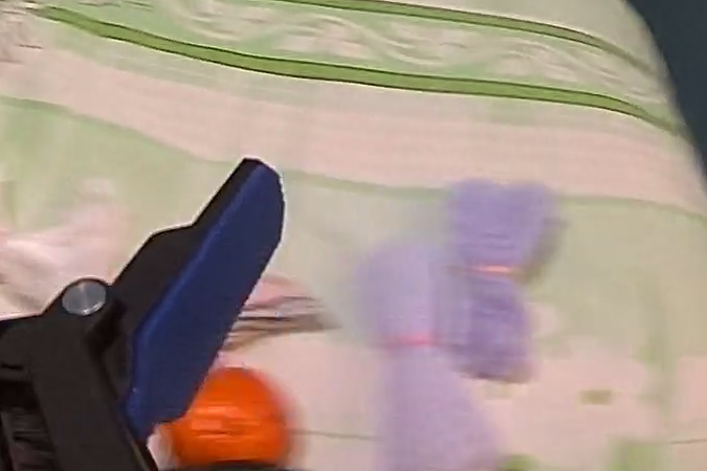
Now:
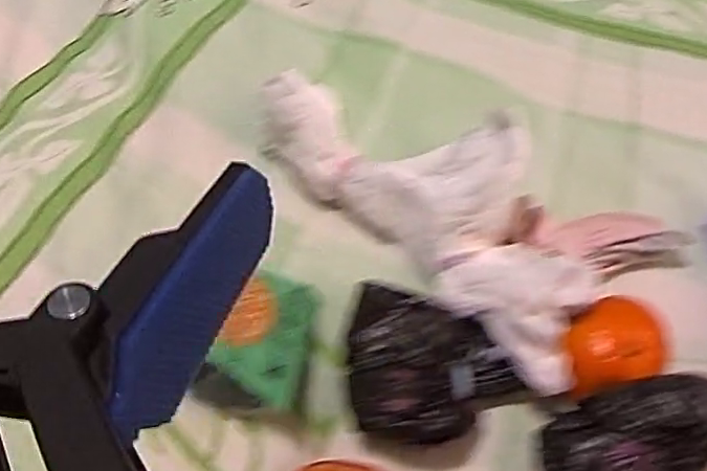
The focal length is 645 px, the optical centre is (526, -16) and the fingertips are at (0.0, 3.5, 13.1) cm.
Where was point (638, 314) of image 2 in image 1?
[253, 387]
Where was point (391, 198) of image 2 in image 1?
[27, 271]
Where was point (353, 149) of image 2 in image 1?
[3, 224]
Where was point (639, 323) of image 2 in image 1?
[250, 398]
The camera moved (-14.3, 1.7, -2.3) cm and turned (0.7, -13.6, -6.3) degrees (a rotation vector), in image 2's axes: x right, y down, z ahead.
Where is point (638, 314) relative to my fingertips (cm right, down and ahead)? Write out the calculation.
Match in image 1: (253, 387)
Lens distortion: too large to triangulate
Depth by eye: about 27.3 cm
Right of the camera: about 5.3 cm
Down from the camera: about 15.6 cm
From the fingertips = (right, down, depth) - fingertips = (5.3, 15.6, 27.3) - (0.0, 3.5, 13.1) = (5.3, 12.1, 14.2) cm
Between the fingers? no
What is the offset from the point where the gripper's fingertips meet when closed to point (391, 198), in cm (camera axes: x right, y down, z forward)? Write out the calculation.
Match in image 1: (27, 271)
Lens distortion: too large to triangulate
Depth by eye: about 31.0 cm
Right of the camera: about -6.9 cm
Down from the camera: about 10.9 cm
From the fingertips = (right, down, depth) - fingertips = (-6.9, 10.9, 31.0) - (0.0, 3.5, 13.1) = (-6.9, 7.4, 17.9) cm
Between the fingers? no
